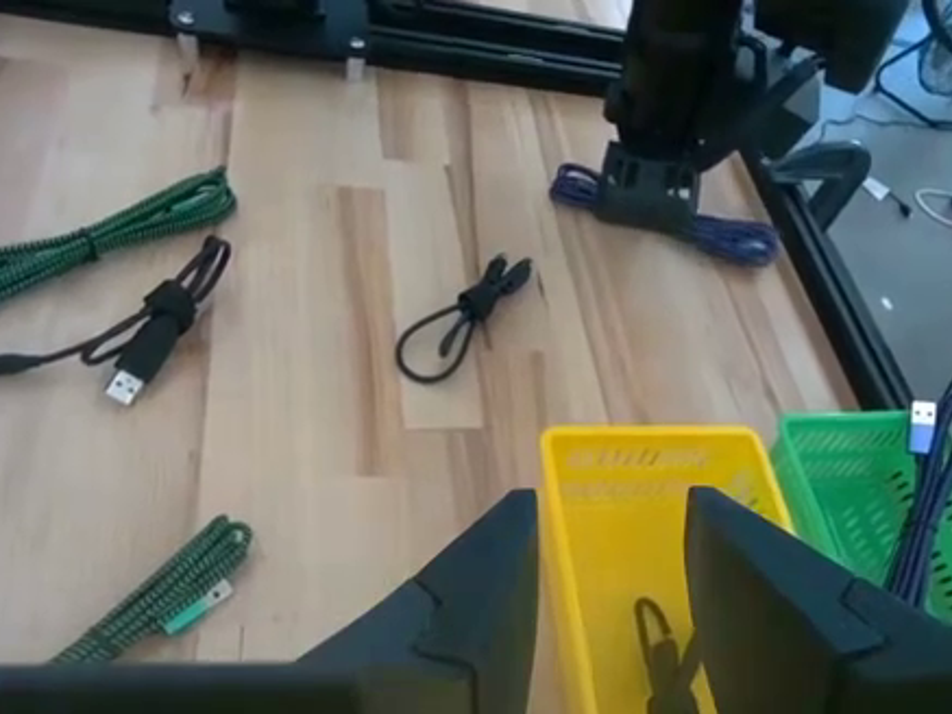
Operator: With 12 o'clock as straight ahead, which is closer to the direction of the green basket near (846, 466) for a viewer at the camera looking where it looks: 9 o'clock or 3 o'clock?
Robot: 3 o'clock.
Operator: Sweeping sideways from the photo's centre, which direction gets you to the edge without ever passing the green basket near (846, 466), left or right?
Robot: Left.
